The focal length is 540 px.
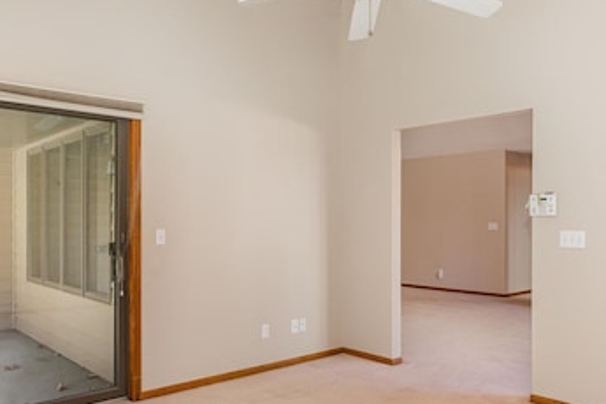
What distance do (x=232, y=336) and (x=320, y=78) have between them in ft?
8.31

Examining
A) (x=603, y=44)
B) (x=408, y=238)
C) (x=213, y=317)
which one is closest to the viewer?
(x=603, y=44)

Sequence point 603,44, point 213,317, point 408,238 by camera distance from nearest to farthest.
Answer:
1. point 603,44
2. point 213,317
3. point 408,238

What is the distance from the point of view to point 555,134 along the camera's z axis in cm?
378

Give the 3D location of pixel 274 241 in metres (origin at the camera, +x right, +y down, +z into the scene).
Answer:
(-0.25, 0.36, 4.83)

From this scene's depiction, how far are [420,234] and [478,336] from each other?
4.47m

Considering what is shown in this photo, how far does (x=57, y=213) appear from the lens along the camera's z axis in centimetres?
401

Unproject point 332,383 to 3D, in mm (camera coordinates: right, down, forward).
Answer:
(242, 1471, 4311)

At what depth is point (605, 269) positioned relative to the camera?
3540 mm

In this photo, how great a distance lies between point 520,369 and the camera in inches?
187

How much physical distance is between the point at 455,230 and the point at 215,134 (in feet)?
21.8

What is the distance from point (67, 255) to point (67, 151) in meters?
0.77

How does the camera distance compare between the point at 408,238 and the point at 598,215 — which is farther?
the point at 408,238

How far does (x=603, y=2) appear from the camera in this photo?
11.7 feet

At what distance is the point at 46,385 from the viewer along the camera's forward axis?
3851mm

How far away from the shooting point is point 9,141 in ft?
11.8

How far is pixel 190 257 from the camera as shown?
13.9 ft

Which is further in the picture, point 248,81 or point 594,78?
point 248,81

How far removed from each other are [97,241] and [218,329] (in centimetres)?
118

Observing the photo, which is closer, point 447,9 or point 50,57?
point 50,57

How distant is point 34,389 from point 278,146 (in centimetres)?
270

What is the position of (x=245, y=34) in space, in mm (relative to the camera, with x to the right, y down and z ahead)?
(-484, -1398, 4634)

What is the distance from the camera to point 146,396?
394 centimetres
